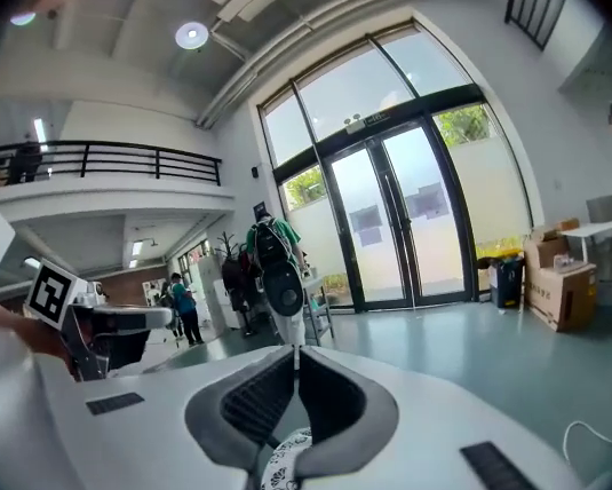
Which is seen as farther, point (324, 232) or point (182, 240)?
point (182, 240)

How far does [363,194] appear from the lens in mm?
2226

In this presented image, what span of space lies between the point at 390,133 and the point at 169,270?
277.94 inches

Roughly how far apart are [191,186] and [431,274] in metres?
3.774

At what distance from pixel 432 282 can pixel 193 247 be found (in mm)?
5722

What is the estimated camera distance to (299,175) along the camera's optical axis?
2.727 metres

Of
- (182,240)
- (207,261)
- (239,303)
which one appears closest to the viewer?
(239,303)

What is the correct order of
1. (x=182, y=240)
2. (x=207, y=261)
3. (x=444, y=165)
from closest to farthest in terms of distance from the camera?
(x=444, y=165), (x=207, y=261), (x=182, y=240)

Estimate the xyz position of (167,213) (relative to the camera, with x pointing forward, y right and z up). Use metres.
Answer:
(2.422, -2.310, 0.576)

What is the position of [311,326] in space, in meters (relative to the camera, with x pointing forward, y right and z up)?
(1.691, 0.063, -0.861)

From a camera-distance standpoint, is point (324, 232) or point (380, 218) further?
point (324, 232)

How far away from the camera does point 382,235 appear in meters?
2.138

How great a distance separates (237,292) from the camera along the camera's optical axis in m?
2.317

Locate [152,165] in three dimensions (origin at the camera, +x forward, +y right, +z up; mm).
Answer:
(2176, -2512, 1385)

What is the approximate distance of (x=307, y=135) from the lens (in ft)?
8.466

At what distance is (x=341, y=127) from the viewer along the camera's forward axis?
227.8cm

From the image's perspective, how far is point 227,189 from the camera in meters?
3.081

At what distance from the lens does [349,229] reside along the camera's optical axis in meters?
2.367

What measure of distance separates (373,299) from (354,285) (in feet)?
1.103

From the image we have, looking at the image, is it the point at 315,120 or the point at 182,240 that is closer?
the point at 315,120

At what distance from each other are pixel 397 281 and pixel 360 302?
59.6cm

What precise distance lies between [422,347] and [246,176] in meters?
3.445

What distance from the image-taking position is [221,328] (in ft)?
10.314
